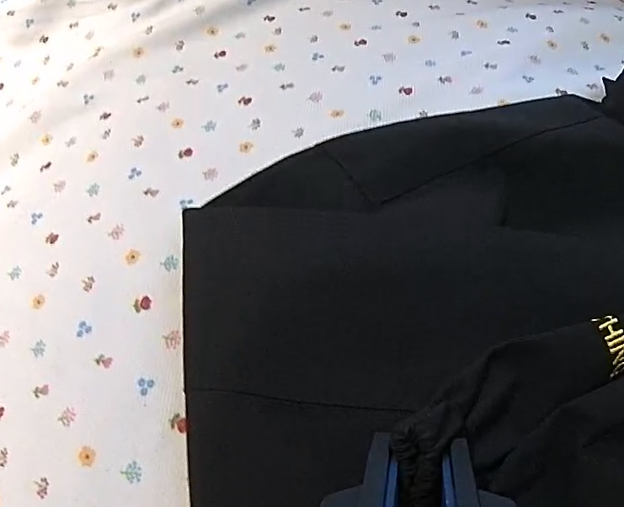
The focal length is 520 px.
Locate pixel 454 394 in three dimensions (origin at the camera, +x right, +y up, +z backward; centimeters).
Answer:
(4.2, -4.2, -14.6)

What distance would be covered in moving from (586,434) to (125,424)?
0.505ft

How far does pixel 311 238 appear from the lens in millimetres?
181

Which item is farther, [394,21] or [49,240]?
[394,21]

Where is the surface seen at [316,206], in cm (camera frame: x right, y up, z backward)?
(0.1, 1.8, -19.6)

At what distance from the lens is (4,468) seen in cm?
15.9

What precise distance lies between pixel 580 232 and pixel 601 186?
0.03 meters

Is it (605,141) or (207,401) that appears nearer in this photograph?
(207,401)

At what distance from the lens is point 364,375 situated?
0.503 feet

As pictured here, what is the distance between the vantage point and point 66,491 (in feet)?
0.50

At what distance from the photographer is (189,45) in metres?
0.30

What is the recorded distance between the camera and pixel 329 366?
15.6 cm

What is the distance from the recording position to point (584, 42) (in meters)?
0.28

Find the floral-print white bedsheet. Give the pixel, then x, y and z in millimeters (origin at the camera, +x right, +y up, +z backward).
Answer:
[64,222], at (-119, 17, -227)

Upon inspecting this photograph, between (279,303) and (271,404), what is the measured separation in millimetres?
34

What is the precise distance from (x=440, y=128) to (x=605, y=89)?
0.376ft

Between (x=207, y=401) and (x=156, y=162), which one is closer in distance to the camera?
(x=207, y=401)

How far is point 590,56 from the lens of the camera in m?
0.27

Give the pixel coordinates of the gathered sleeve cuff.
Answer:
[426, 437]
